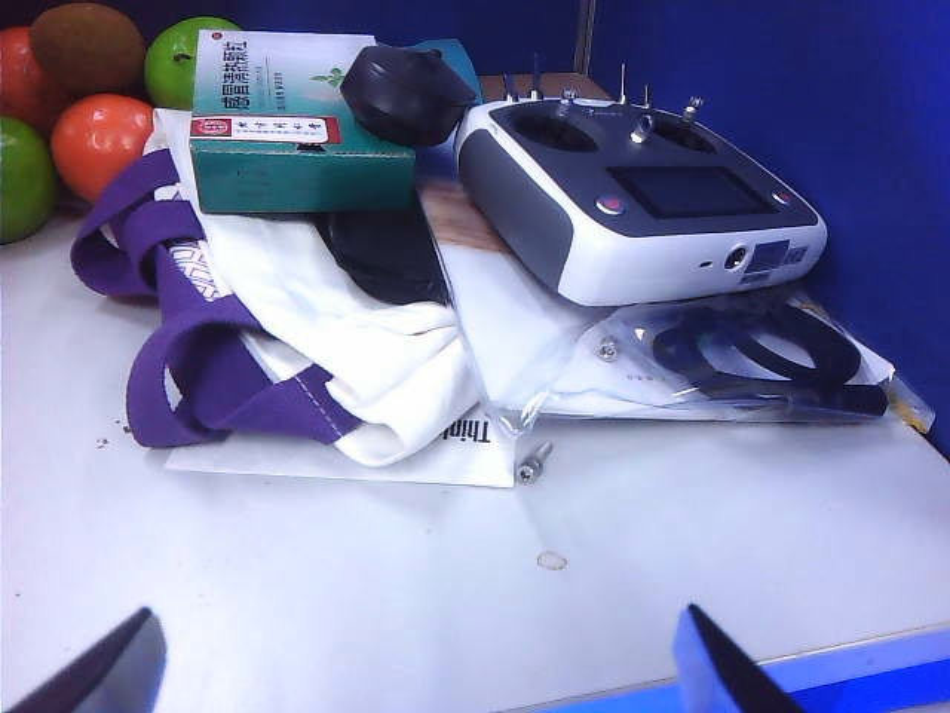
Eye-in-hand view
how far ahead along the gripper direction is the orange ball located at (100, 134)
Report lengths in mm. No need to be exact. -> 368 millimeters.
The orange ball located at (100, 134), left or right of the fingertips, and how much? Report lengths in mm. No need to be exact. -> 240 millimeters to the left.
